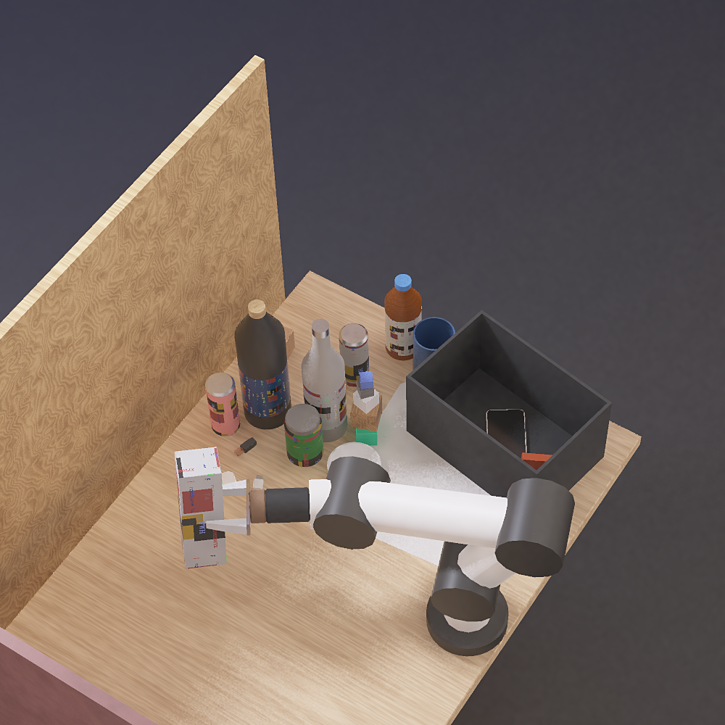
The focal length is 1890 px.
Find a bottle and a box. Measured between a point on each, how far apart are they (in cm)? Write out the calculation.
Bottle: pixel (402, 317), depth ~ 343.2 cm
Box: pixel (200, 507), depth ~ 306.1 cm
Offset in the image plane ~ 46.0 cm
Depth offset = 343.2 - 306.1 = 37.1 cm
Distance = sqrt(offset in the image plane**2 + depth offset**2) = sqrt(46.0**2 + 37.1**2) = 59.1 cm
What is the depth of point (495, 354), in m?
3.444
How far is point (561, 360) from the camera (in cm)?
439.1
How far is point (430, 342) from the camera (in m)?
3.517
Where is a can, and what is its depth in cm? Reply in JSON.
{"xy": [354, 351], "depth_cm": 341.1}
